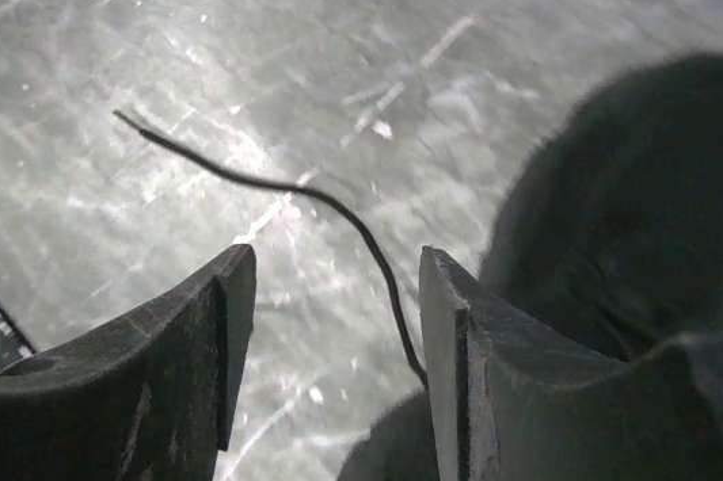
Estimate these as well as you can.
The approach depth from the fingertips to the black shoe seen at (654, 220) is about 2.7 centimeters.
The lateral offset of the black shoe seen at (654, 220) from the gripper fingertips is 9.7 centimeters to the right.
